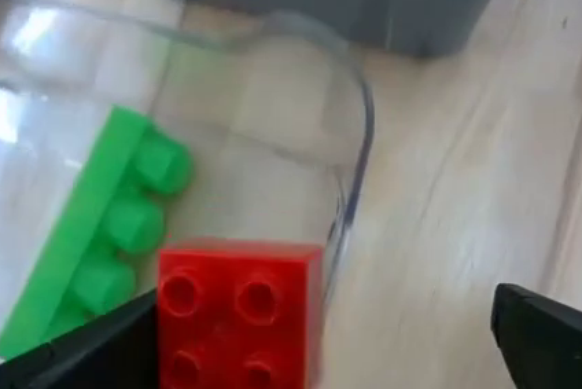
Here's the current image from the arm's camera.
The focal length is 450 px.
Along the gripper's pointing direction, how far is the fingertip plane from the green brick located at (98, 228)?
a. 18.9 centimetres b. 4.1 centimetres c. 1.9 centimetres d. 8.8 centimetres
d. 8.8 centimetres
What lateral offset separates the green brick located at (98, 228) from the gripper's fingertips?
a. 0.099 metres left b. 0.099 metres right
a. 0.099 metres left
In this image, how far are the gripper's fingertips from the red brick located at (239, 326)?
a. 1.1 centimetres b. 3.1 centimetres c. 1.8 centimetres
b. 3.1 centimetres
